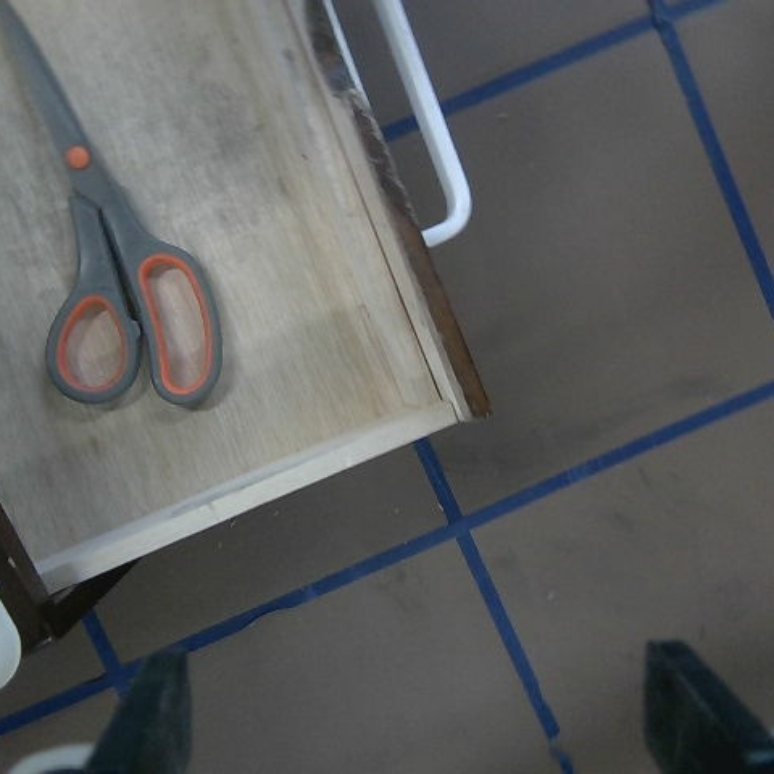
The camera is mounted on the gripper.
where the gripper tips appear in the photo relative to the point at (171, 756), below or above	above
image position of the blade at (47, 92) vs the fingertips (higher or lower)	higher
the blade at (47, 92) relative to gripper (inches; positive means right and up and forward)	[-6.0, +6.8, +7.6]
